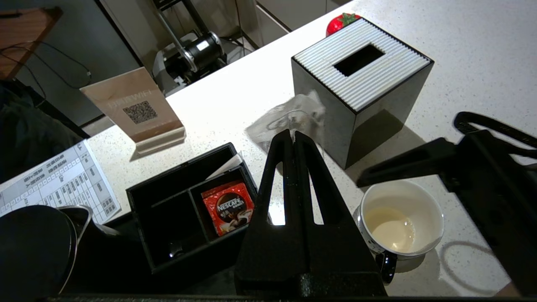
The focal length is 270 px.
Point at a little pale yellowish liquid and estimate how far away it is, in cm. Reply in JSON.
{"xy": [390, 227], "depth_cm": 38.3}
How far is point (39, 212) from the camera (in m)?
0.267
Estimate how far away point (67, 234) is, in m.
0.253
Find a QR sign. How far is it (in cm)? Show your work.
Pixel: (140, 112)
Edges: (128, 116), (152, 108)
Apparent size = √((152 - 128)² + (116 - 108)²) = 25 px
True size ≈ 4.3 cm
Distance from the camera = focal length · true size / apparent size = 270 · 4.3 / 25 = 46.4 cm
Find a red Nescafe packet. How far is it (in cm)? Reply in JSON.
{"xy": [228, 202], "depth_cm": 39.5}
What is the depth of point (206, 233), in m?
0.362
